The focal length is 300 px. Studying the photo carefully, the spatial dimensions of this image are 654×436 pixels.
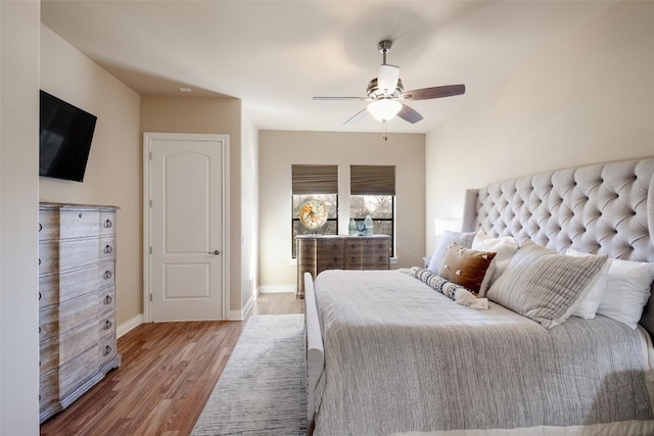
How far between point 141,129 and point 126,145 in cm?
38

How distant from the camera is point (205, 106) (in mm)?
3688

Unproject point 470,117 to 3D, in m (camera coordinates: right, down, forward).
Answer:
(1.80, -1.26, 3.80)

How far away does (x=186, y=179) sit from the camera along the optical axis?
3.65m

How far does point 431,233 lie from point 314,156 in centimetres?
236

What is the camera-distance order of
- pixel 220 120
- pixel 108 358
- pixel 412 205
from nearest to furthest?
pixel 108 358
pixel 220 120
pixel 412 205

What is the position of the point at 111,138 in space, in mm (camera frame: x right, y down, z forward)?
(-2212, -820, 3109)

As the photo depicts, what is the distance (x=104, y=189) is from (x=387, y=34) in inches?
117

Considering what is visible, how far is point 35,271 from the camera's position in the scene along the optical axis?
5.11 ft

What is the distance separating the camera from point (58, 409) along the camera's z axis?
1.94 meters

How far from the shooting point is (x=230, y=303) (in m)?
3.71

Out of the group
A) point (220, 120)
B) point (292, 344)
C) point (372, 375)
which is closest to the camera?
point (372, 375)

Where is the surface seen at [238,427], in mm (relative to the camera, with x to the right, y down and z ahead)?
(-530, 1255, 1812)

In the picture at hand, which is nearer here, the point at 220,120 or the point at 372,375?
the point at 372,375

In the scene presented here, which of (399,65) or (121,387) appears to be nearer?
(121,387)

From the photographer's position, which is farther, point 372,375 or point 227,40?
point 227,40

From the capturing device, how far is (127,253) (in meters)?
3.35

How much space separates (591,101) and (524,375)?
201cm

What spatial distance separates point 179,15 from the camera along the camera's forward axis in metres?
2.15

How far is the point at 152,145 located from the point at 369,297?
3.15 metres

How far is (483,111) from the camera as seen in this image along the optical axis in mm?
3506

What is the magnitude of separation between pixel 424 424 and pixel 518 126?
2.78 metres

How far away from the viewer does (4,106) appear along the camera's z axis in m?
1.38
